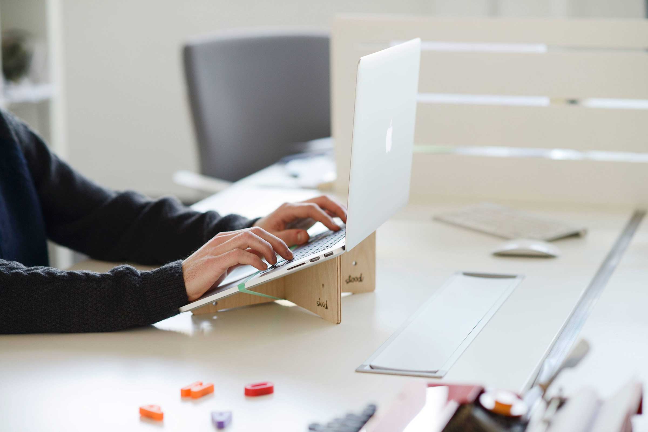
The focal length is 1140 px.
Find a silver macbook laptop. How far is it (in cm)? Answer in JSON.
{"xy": [367, 165], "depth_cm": 136.4}
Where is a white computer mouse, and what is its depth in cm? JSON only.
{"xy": [527, 248], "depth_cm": 169.8}
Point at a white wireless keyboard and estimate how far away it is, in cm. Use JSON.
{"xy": [509, 223], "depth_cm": 188.3}
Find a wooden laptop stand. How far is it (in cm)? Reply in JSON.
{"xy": [315, 285], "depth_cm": 143.6}
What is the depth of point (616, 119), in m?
2.015
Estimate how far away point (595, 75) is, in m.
2.014
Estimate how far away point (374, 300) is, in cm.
151.4
